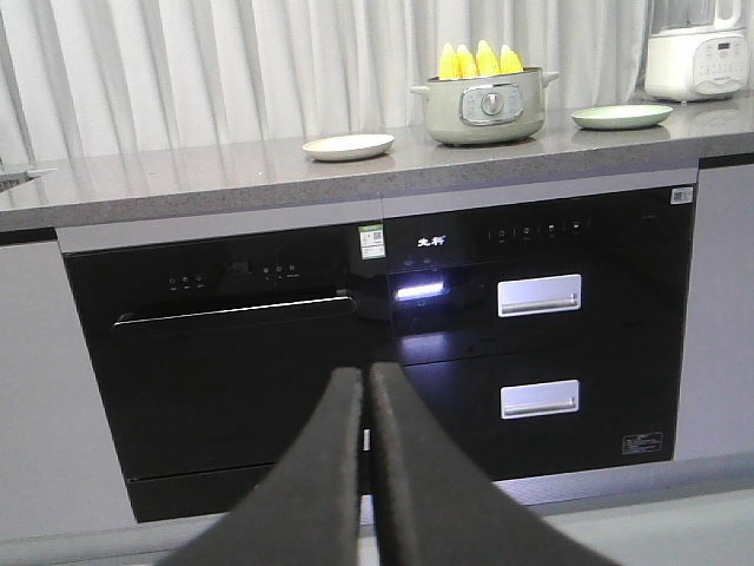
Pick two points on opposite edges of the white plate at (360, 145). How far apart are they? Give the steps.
True size ≈ 17.3 cm
Opposite edges: (305, 151), (391, 143)
Size in pixels = √((391 − 305)² + (151 − 143)²) = 86 px
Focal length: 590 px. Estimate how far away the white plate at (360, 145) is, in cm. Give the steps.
Depth = focal length × true size ÷ size in pixels = 590 × 17.3 ÷ 86 = 118.7 cm
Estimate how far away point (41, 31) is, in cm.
153.5
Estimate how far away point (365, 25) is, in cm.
153.6
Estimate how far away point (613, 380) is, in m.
1.230
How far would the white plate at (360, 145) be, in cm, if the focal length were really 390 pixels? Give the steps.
Depth = focal length × true size ÷ size in pixels = 390 × 17.3 ÷ 86 = 78.5 cm
